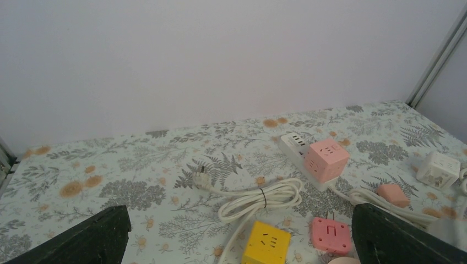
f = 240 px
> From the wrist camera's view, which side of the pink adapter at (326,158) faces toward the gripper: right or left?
left
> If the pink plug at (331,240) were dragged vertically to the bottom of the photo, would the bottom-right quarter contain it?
yes
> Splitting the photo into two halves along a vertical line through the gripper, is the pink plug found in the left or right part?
right
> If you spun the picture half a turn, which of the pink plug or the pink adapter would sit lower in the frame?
the pink adapter
